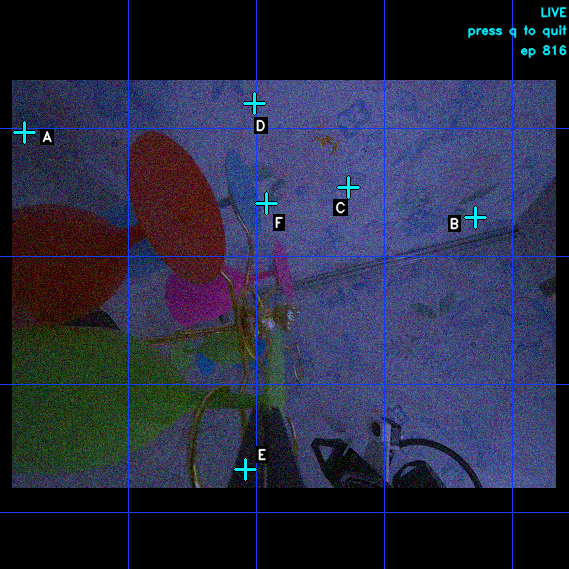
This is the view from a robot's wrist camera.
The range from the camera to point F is 58.0cm.
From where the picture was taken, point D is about 37.6cm away.
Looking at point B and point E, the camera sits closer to point E.
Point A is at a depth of 30.3cm.
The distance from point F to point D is 22.2cm.
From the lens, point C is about 57.9cm away.
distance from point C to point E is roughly 60.5cm
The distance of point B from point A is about 107.5cm.
